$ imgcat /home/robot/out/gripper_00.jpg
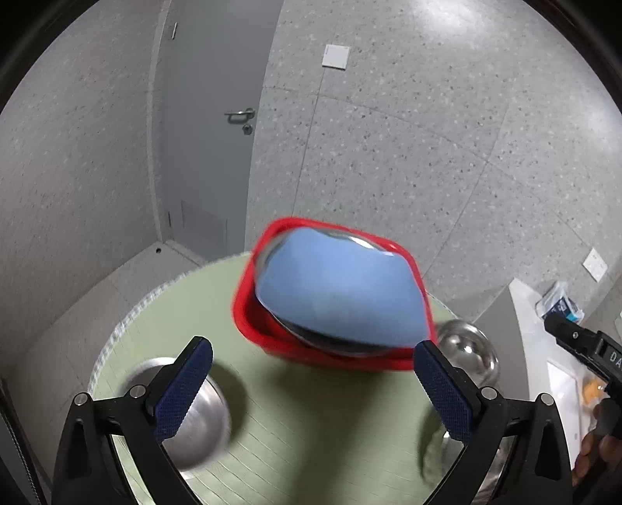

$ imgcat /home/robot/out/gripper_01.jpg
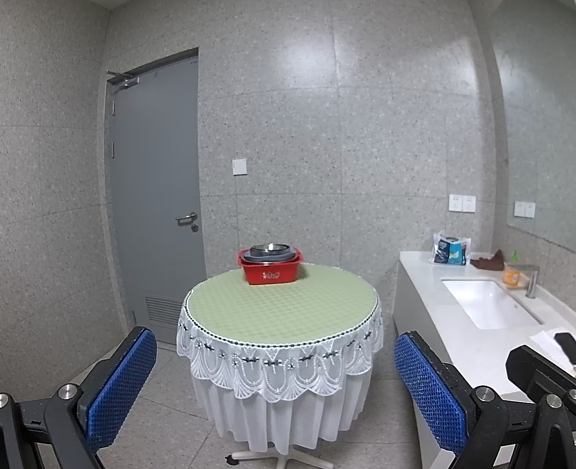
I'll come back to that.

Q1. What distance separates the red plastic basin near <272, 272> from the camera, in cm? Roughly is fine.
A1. about 96 centimeters

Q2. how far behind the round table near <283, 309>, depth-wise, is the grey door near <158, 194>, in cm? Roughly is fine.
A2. about 106 centimeters

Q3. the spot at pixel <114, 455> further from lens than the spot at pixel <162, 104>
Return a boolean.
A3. false

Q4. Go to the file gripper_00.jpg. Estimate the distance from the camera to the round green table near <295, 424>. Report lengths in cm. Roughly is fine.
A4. about 23 centimeters

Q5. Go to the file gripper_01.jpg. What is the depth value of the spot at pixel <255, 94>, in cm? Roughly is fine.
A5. about 154 centimeters

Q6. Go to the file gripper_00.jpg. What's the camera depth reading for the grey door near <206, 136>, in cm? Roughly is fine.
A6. about 104 centimeters

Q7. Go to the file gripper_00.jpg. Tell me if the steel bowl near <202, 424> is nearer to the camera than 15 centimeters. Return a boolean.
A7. false

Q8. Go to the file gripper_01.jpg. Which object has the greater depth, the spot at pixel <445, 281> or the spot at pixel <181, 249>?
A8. the spot at pixel <181, 249>

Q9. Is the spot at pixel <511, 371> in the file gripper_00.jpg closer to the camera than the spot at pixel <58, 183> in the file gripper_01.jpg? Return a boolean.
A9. true

